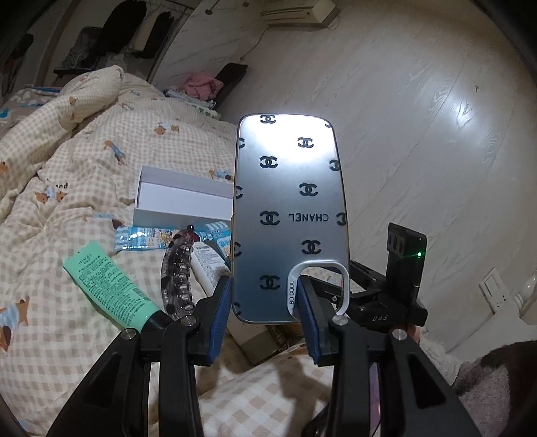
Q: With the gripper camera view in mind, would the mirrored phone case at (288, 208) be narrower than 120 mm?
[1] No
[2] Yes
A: 2
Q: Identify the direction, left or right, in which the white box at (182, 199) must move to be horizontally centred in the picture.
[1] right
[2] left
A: 1
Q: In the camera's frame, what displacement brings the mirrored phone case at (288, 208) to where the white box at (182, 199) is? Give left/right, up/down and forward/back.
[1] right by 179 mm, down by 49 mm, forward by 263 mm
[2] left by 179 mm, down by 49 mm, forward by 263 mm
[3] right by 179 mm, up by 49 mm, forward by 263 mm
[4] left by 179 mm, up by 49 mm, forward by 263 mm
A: 4
